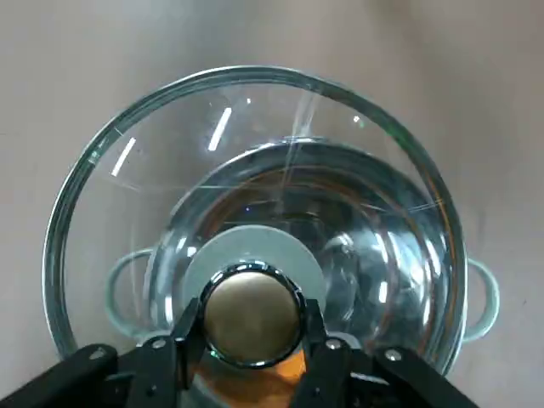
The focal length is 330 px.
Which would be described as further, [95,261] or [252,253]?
[95,261]

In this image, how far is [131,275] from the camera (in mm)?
329

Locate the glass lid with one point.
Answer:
(128, 170)

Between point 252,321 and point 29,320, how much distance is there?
35.0 cm

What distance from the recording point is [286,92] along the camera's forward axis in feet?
1.044

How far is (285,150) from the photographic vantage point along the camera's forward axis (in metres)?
0.222

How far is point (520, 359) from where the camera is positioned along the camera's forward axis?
1.256 ft

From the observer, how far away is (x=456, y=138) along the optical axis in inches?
15.44

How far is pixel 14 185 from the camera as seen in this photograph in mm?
367

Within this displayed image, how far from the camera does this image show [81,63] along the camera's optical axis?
14.84 inches

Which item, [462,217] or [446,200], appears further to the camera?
[462,217]

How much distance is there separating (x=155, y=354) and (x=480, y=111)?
0.441 meters

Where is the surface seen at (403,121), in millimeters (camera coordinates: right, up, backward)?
(154, 103, -390)

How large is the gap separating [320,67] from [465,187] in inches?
8.78

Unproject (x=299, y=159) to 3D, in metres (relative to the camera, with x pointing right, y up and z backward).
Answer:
(0.018, 0.033, -0.223)

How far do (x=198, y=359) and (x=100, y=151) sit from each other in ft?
0.452

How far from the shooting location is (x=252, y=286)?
0.142m

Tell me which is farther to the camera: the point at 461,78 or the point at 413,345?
the point at 461,78
